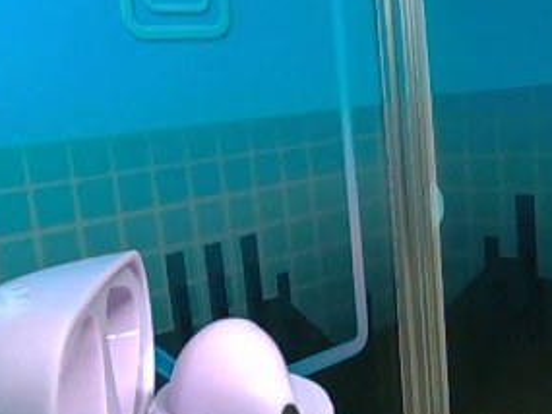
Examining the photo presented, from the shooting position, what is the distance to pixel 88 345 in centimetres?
6.5

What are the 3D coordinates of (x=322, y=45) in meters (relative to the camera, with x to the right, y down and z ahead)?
(0.046, -0.162, 0.772)

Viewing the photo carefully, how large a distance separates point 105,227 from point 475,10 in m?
0.434

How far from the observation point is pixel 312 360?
76.9cm

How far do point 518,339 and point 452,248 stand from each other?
118 mm

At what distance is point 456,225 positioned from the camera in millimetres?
832

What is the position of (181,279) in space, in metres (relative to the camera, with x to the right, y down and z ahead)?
(-0.084, 0.064, 0.655)

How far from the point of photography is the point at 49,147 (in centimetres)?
56.8

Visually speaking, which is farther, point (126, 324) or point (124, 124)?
point (124, 124)

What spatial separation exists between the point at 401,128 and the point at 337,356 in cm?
25.4

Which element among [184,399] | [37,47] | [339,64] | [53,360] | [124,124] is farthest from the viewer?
[339,64]

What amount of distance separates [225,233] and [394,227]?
24.0 cm

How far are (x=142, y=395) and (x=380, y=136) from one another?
77.0 centimetres

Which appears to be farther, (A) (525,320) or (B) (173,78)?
(A) (525,320)

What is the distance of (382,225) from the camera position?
33.09 inches

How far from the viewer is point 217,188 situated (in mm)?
683

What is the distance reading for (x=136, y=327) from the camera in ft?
0.275

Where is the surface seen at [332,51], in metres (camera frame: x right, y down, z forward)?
(0.056, -0.158, 0.781)

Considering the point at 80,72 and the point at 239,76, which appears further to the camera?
the point at 239,76

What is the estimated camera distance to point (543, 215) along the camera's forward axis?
0.758 meters

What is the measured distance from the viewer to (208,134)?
0.673m

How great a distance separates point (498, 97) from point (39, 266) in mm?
478

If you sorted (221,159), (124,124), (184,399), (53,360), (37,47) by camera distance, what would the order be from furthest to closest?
(221,159) → (124,124) → (37,47) → (184,399) → (53,360)
